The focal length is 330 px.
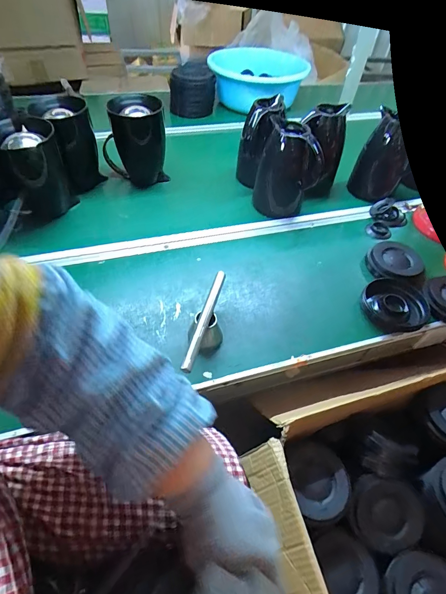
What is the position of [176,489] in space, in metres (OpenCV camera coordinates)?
(-0.037, 0.151, 0.257)

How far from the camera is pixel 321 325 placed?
61.8 centimetres

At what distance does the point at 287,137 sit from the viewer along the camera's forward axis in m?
0.729

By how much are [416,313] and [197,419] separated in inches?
21.25

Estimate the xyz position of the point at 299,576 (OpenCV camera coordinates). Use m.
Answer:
(0.098, 0.358, 0.419)

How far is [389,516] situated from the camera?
0.541 m

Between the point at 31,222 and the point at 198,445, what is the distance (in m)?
0.733

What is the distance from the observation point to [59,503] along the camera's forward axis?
1.052 feet

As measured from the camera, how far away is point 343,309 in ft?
2.153

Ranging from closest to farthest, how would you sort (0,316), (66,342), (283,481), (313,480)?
(0,316) < (66,342) < (283,481) < (313,480)

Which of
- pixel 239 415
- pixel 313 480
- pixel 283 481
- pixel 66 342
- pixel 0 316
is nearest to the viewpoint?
pixel 0 316

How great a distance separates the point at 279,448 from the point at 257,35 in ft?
7.390

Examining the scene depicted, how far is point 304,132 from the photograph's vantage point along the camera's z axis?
0.721 m

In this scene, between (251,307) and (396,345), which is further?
(396,345)

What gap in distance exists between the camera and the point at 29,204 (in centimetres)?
73.9

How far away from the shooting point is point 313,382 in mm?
729

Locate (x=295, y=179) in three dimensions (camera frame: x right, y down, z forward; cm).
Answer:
(17.8, -28.8, 80.3)

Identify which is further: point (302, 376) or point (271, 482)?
point (302, 376)

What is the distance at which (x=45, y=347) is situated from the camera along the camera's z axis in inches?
9.59

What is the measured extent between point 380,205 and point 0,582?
95.2 cm

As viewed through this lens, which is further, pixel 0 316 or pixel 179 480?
pixel 179 480

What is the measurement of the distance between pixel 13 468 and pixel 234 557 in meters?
0.250

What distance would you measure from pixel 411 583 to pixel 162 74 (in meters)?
2.631
